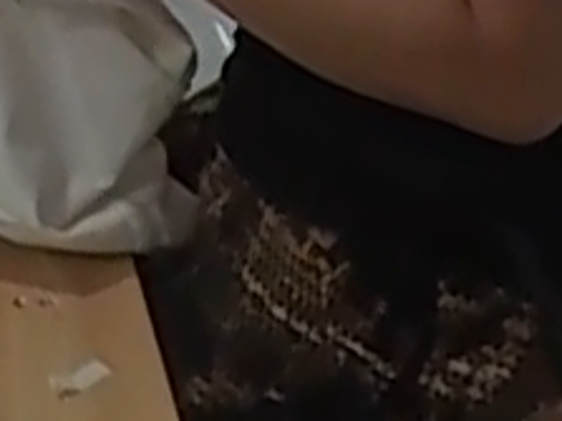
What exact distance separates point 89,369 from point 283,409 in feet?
0.330

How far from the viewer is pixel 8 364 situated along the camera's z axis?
0.703 metres

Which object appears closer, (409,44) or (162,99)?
(409,44)

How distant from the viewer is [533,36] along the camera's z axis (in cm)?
62.2

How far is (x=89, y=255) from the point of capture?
767 millimetres

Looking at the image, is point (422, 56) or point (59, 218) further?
point (59, 218)

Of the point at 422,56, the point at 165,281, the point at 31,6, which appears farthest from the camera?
the point at 165,281

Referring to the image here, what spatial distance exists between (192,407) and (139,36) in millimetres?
195

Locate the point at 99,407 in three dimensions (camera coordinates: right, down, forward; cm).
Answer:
(-8.6, 9.4, 66.9)

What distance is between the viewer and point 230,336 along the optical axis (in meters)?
0.744

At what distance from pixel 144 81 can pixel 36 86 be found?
0.059 m

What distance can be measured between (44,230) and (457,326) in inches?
8.74

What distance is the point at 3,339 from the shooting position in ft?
2.376

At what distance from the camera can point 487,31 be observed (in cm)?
61.6

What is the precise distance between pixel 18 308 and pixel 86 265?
46mm

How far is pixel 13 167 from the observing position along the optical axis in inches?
28.80

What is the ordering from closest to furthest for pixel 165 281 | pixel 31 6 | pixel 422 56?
pixel 422 56
pixel 31 6
pixel 165 281

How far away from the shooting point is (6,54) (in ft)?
2.401

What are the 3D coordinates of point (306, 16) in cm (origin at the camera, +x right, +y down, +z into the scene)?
(1.2, -9.0, 64.7)

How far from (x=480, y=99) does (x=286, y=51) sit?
94mm

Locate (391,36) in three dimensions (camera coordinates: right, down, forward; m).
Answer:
(0.050, -0.078, 0.632)

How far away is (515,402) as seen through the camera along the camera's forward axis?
74.6 centimetres

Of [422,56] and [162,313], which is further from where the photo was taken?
[162,313]
